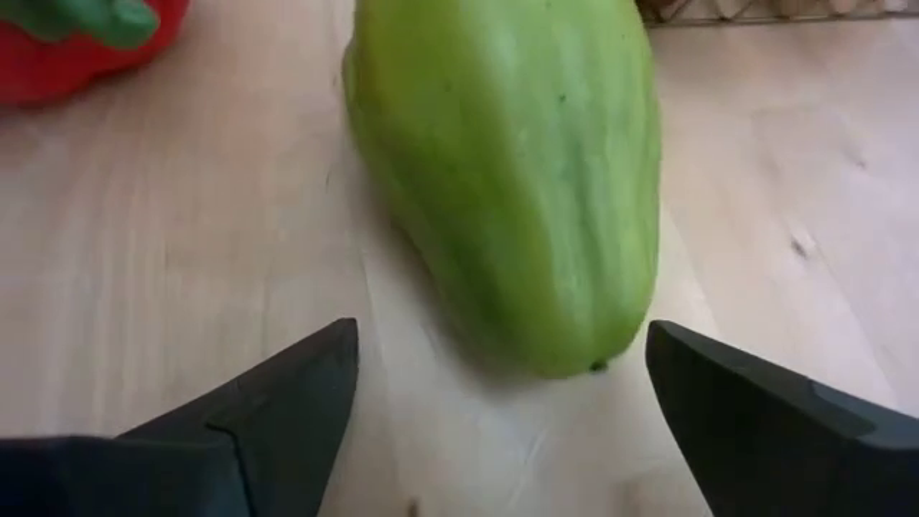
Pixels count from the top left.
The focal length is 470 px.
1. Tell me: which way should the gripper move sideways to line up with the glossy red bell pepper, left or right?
left
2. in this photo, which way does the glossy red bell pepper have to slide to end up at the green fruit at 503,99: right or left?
right
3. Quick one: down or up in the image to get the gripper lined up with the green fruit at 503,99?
up
